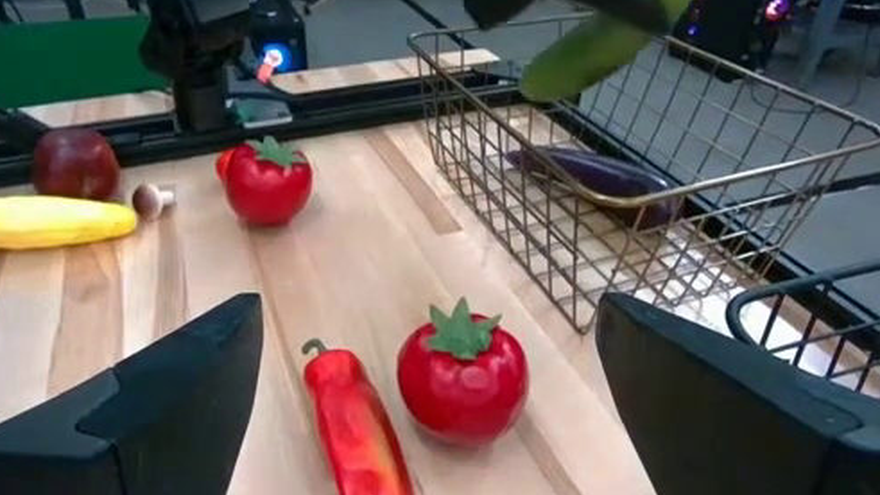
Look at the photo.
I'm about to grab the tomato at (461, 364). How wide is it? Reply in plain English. For the tomato at (461, 364), the width is 6.6 cm.
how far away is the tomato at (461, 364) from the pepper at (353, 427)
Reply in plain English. Going straight from the pepper at (353, 427) to the tomato at (461, 364) covers 6.2 cm.
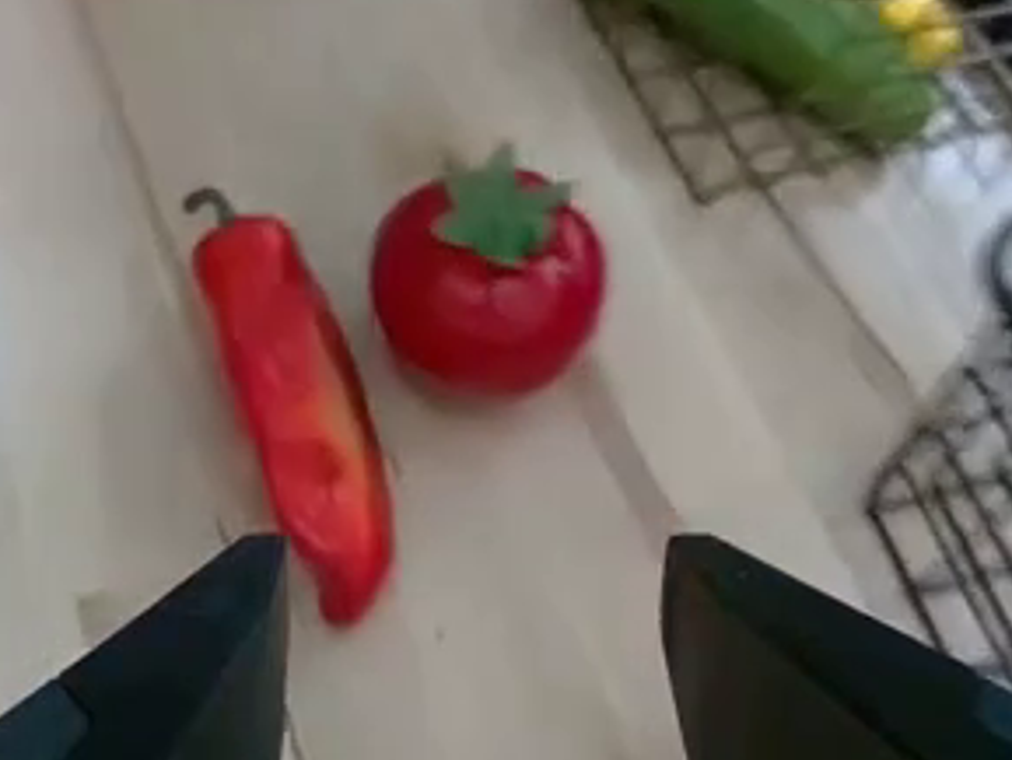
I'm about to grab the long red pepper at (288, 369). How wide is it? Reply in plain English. For the long red pepper at (288, 369), the width is 3.3 cm.
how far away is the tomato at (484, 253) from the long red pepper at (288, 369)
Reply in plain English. Going straight from the long red pepper at (288, 369) to the tomato at (484, 253) covers 6.2 cm.
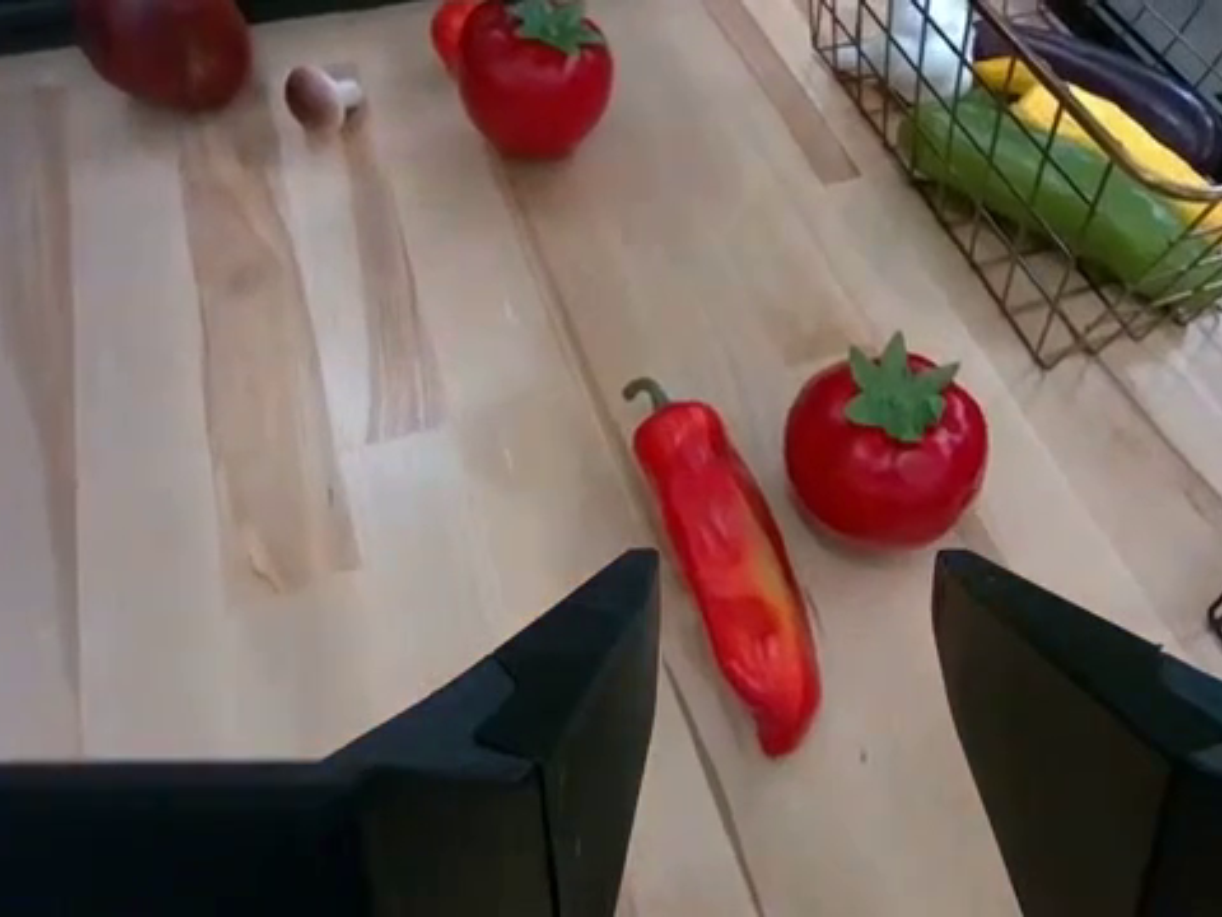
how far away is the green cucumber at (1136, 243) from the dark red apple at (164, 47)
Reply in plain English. Going straight from the dark red apple at (164, 47) to the green cucumber at (1136, 243) covers 43.2 cm.
